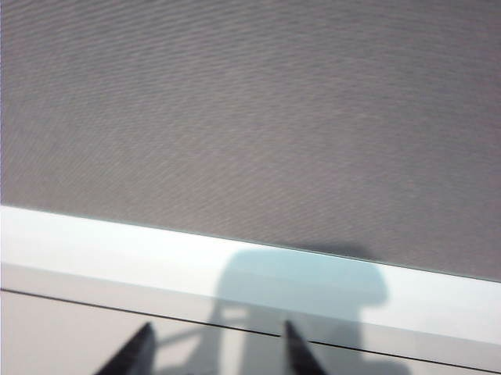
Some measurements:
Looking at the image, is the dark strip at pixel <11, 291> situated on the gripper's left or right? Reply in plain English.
To bring the tool in line with the dark strip at pixel <11, 291>, nudge it left.

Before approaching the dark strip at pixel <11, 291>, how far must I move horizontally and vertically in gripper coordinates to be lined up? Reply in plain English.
The in-plane displacement from the gripper axis to the dark strip at pixel <11, 291> amounts to 12 centimeters to the left and 6 centimeters down.

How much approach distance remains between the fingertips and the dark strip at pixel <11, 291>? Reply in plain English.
Measured along the approach axis, the fingertips are short of the dark strip at pixel <11, 291> by 6 centimeters.

